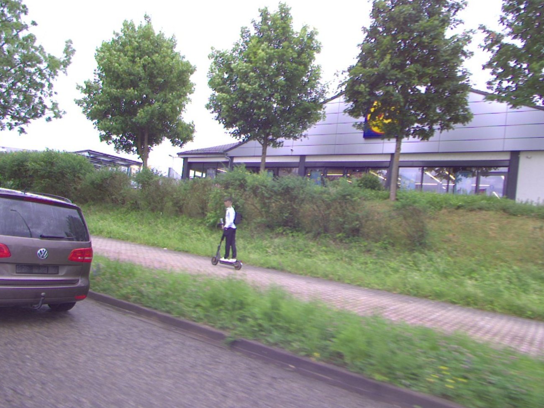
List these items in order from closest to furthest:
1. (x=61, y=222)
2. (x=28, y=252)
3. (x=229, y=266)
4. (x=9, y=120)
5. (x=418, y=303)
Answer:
(x=28, y=252) < (x=61, y=222) < (x=418, y=303) < (x=229, y=266) < (x=9, y=120)

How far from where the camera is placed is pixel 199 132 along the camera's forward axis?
1129 inches

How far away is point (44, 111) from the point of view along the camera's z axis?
15044mm

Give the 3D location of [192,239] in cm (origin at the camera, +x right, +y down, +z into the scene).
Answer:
(-293, 128, 1546)

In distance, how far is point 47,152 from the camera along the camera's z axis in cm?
2684

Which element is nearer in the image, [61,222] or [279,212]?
[61,222]

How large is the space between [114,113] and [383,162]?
16870mm

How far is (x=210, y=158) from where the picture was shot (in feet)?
109

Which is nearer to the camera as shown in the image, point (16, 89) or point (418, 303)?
point (418, 303)

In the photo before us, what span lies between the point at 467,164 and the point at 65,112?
62.7ft

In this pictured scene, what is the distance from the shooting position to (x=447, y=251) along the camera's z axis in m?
13.5

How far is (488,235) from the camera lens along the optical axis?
46.3 feet

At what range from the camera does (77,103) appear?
2661cm

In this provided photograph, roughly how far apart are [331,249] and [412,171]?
11595 mm

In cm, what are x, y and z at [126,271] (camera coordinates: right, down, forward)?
(-266, 120, 765)

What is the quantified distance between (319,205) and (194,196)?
663 cm

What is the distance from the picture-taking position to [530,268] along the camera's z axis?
11649 millimetres

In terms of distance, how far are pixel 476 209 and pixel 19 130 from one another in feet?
55.7

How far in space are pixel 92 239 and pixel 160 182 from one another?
16.6 metres

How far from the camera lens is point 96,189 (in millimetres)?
24066

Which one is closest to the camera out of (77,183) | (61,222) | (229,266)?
(61,222)

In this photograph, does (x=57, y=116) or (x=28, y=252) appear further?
(x=57, y=116)

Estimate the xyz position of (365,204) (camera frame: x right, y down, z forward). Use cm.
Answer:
(406, 1, 1763)
